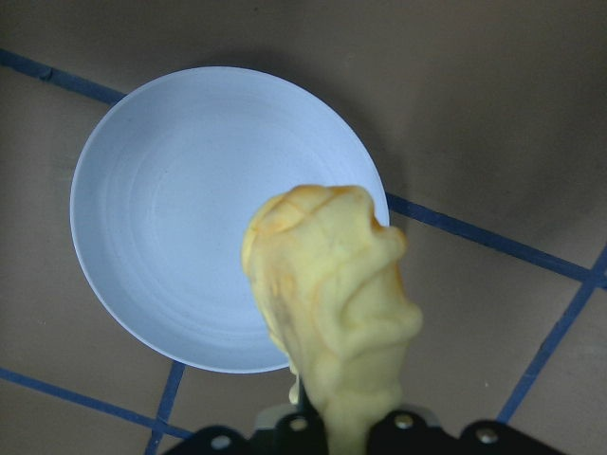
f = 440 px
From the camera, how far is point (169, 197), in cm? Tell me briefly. Along the camera's viewing axis, point (169, 197) is 29.3 centimeters out.
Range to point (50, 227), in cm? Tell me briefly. From where the picture was taken, point (50, 227) is about 30.6 centimeters away.
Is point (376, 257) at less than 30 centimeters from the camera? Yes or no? Yes.
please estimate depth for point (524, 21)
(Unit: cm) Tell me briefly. The depth of point (524, 21) is 25.1 centimeters.
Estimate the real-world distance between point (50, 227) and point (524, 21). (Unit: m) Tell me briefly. The 3D distance between point (50, 227) and point (524, 21) comes to 0.331 meters.
